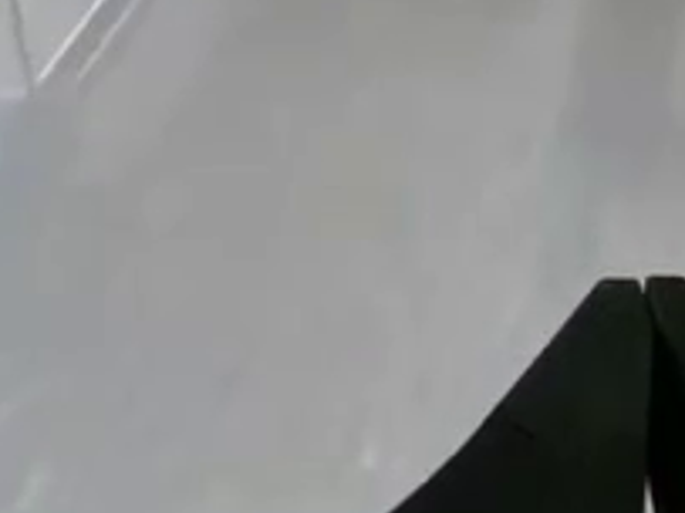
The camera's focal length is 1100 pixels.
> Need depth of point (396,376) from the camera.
Its depth is about 12.0 inches.
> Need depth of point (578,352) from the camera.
Its depth is about 3.4 inches.
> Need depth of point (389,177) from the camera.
Its depth is about 14.2 inches.
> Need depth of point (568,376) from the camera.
Its depth is about 3.2 inches.
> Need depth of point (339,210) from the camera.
Its depth is about 14.1 inches.
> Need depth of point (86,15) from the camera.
Its depth is about 19.1 inches.
